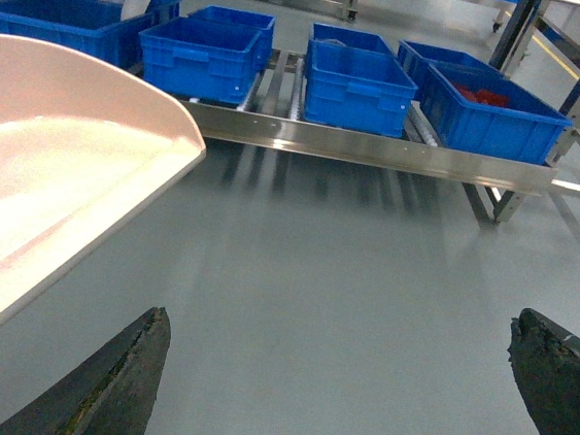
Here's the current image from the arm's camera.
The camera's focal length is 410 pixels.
Straight-line distance, point x=183, y=44 to point x=5, y=246? [feet] 3.7 ft
Find the distance between point x=200, y=59 and the camera. [feet] 4.1 ft
Can you measure point x=18, y=241 to point x=542, y=114? [feet] 5.0 ft
